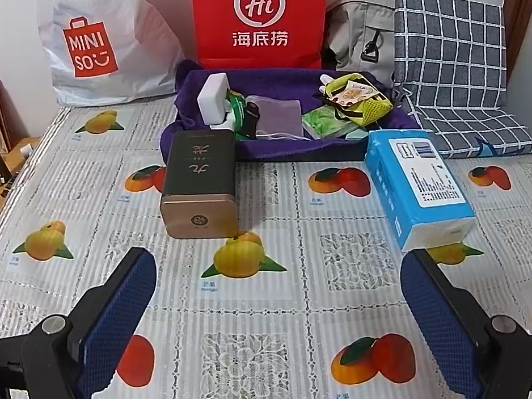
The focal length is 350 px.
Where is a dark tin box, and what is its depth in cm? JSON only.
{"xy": [199, 187], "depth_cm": 35.4}
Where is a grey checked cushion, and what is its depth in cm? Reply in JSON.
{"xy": [459, 70], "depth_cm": 57.2}
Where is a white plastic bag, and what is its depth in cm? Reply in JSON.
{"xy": [97, 18], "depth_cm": 43.7}
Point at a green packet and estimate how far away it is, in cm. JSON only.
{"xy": [323, 122], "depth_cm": 50.1}
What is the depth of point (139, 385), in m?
0.248
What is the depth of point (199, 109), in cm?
51.2
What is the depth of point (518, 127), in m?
0.536
